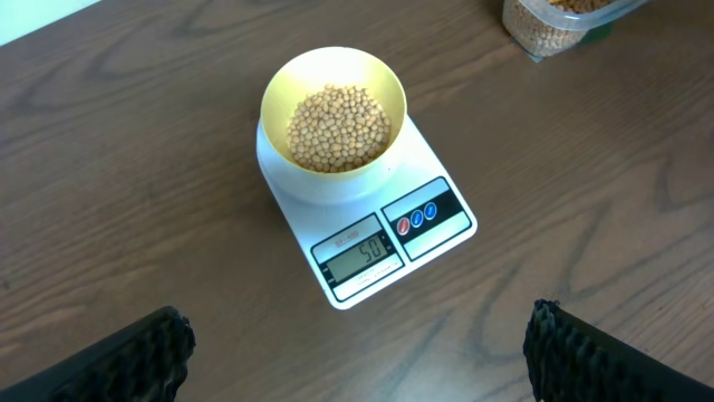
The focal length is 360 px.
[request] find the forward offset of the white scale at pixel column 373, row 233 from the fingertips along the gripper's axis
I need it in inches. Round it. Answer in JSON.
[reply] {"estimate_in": 8}
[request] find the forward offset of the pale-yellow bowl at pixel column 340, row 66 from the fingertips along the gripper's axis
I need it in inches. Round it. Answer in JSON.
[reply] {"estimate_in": 11}
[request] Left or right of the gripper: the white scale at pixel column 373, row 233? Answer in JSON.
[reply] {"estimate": "right"}
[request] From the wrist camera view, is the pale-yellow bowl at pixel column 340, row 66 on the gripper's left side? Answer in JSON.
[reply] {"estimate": true}
